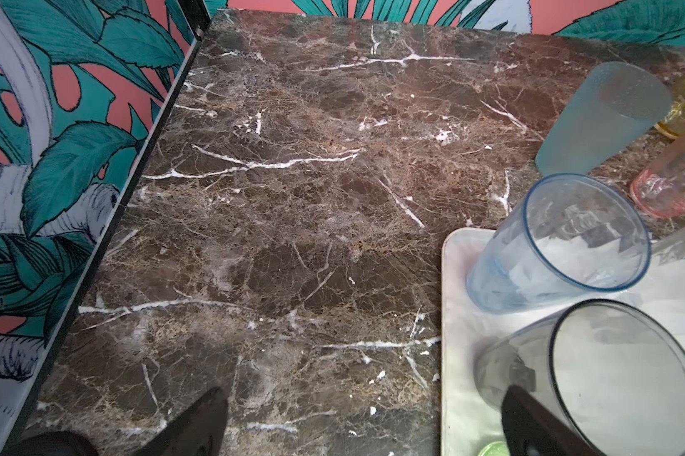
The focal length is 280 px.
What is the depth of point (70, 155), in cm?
33.4
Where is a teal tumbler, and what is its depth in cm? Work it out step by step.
Pixel: (621, 101)
Edge pixels: (575, 93), (620, 151)
Span in pixels = √((620 - 575)² + (151 - 93)²) = 73 px
True span ≈ 7.5 cm
Depth = focal length × true span / span in pixels = 280 × 7.5 / 73 = 28.8 cm
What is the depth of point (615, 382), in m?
0.20
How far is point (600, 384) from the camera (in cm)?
20.9
